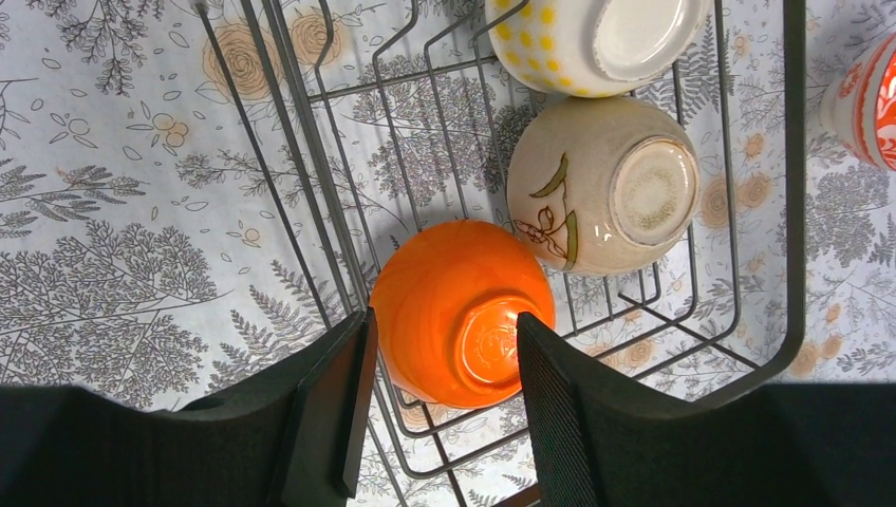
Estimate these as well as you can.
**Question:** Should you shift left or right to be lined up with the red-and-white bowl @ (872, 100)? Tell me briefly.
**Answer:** Confirmed: right.

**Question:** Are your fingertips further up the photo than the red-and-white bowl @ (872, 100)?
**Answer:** No.

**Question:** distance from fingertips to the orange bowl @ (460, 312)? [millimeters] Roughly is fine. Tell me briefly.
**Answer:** About 79 mm.

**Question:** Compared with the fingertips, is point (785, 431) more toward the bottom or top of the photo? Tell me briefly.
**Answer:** Point (785, 431) is closer to the bottom edge than the fingertips.

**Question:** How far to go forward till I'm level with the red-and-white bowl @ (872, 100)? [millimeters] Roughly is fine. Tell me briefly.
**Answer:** Approx. 225 mm.

